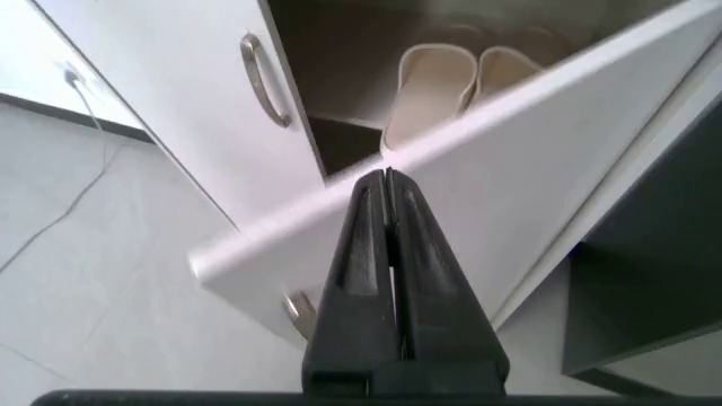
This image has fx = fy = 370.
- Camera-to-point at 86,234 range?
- 48.1 inches
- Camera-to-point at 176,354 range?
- 39.5 inches
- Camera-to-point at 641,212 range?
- 24.6 inches
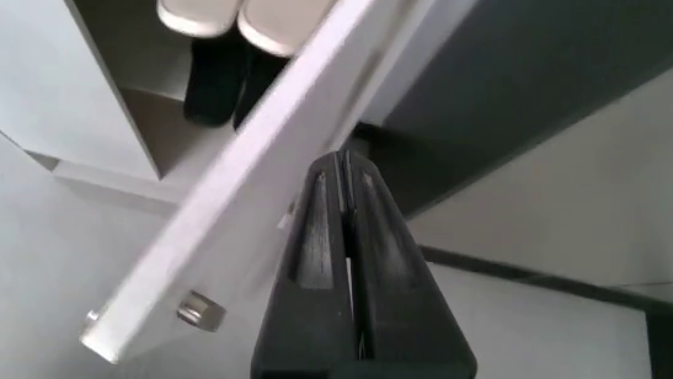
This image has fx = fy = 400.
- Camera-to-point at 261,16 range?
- 16.2 inches
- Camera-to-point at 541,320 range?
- 44.3 inches
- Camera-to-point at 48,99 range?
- 21.2 inches
